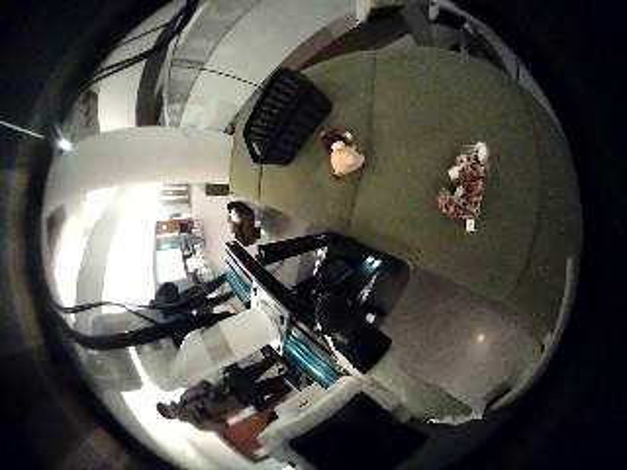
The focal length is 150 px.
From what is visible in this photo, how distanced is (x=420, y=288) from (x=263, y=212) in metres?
1.665

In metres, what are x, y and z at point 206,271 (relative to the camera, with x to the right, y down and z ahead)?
(-3.932, 1.509, 4.728)

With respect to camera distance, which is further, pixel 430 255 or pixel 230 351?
pixel 430 255

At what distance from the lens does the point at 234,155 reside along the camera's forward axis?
1.021 m

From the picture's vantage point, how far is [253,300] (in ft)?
1.204

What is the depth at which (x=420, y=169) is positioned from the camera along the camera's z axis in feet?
1.009

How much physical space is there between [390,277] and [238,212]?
1376 mm

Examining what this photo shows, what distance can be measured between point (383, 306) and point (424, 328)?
0.566m

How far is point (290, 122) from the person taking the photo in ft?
1.365

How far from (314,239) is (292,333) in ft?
1.160

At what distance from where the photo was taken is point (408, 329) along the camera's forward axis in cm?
75.9

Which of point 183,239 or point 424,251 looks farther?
point 183,239

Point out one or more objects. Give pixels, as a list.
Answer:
- black slatted container (285, 116)

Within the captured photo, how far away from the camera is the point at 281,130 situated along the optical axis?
1.398 feet

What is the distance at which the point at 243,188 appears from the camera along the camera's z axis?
3.065 feet

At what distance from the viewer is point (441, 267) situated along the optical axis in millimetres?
300

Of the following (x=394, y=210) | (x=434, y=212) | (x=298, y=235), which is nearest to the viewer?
(x=434, y=212)

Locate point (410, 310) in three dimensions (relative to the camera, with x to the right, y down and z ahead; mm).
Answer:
(649, 514, 764)
